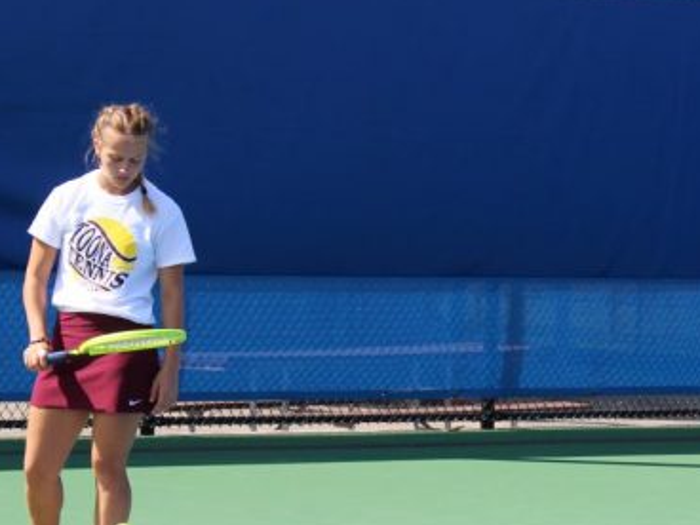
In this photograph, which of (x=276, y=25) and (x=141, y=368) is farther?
(x=276, y=25)

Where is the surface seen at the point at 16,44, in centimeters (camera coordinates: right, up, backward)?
(-166, 108, -1383)

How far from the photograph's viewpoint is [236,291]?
1433 cm

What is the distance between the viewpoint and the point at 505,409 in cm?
1564

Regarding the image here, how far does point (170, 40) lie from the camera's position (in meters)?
14.1

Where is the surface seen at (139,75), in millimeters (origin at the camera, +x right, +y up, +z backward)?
(-1063, 947, -14087)

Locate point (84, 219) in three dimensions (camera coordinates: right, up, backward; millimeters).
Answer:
(-863, 139, -9045)

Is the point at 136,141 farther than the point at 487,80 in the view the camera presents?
No

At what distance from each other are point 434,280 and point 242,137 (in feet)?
4.42

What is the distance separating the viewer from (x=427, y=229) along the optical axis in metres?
14.8

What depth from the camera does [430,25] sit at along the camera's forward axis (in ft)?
48.6

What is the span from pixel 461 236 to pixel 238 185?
132 cm

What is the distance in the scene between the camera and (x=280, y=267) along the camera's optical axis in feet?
47.4

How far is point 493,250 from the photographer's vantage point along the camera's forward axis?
1497cm

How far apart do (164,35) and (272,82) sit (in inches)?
26.0

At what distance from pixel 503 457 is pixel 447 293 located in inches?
39.6

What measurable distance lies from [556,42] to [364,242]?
5.19 ft

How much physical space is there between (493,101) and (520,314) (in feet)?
3.82

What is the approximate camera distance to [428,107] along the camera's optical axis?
1483cm

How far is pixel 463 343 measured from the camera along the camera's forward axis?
48.9 ft

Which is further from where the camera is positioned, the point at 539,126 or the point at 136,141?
the point at 539,126
